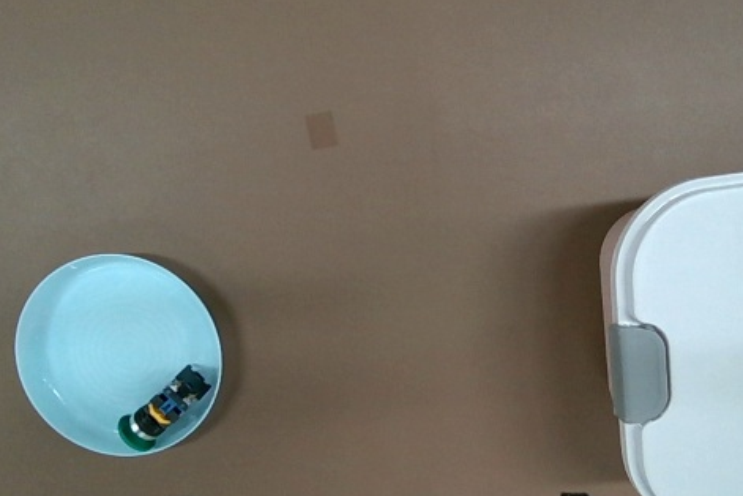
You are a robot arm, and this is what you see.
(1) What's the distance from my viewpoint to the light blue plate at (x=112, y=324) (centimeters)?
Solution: The light blue plate at (x=112, y=324) sits about 55.3 centimeters away.
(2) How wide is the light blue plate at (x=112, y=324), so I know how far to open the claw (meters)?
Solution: About 0.187 meters across.
